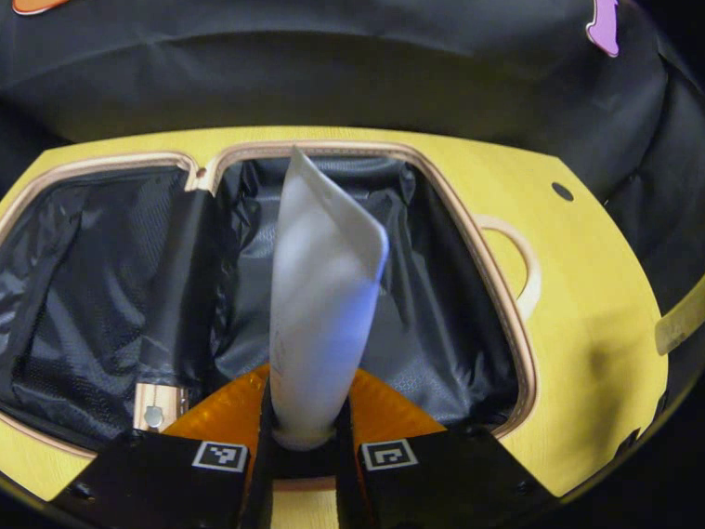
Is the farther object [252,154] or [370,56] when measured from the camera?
[370,56]

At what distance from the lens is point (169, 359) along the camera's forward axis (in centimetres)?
12.5

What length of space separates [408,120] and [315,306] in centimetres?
45.4

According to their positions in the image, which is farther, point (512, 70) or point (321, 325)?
point (512, 70)

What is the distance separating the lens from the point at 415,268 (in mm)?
272

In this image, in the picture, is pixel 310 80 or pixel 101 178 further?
pixel 310 80

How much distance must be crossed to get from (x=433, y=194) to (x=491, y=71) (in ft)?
1.07

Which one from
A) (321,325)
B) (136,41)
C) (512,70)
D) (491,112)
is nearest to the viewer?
(321,325)

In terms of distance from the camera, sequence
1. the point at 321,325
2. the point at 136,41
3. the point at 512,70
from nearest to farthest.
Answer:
the point at 321,325, the point at 136,41, the point at 512,70

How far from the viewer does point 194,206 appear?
0.19m

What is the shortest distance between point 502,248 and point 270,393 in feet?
1.08

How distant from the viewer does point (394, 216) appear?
304 mm

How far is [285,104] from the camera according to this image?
0.36 meters

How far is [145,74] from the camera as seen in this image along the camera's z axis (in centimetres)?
24.4

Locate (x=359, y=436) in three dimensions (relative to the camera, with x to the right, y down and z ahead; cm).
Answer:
(0.5, 6.6, 8.4)

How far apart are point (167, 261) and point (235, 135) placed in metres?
0.30

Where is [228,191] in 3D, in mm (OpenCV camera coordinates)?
(-111, -74, 242)

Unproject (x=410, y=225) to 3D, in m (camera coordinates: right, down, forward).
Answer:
(0.060, -0.044, 0.298)

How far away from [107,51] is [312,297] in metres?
0.47

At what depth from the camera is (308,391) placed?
93 millimetres

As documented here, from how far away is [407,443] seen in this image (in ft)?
0.24

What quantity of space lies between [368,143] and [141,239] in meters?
0.24

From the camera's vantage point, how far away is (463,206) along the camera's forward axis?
0.25 meters
